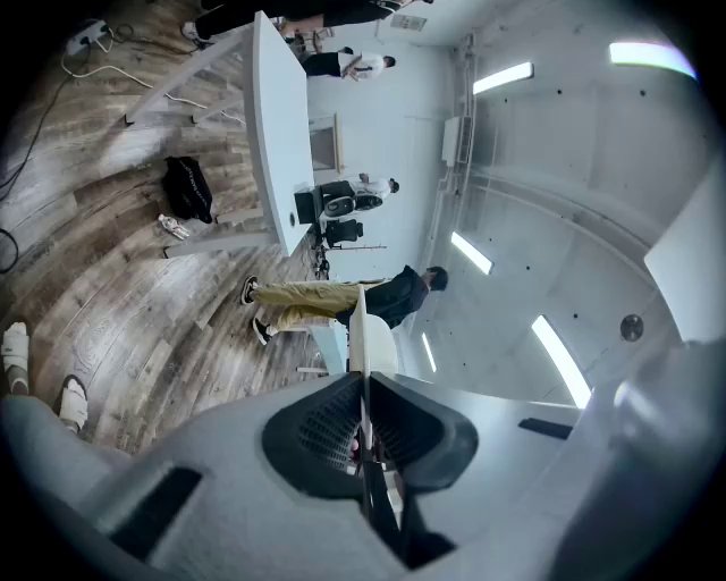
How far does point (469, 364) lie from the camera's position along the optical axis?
3.661 m

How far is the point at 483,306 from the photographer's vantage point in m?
3.189

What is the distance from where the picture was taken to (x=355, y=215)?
3.627 m

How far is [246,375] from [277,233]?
131.8 cm

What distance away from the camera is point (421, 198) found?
134.41 inches

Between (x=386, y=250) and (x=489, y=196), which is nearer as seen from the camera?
(x=489, y=196)

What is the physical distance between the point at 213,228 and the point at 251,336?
0.949m

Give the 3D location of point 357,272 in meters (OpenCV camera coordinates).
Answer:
(-0.133, -0.453, 4.519)

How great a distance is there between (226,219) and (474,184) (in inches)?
154.50

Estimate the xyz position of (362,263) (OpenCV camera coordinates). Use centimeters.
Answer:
(-1.2, -67.2, 435.8)

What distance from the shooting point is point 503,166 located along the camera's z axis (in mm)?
1871

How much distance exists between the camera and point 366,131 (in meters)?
2.586

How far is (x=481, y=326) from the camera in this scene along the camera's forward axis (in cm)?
327.8

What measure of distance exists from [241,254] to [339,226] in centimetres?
246.4

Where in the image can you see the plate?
[359, 333]

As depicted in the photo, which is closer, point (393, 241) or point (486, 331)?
point (486, 331)

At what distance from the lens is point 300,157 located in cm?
65.1

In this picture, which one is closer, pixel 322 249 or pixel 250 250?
pixel 250 250
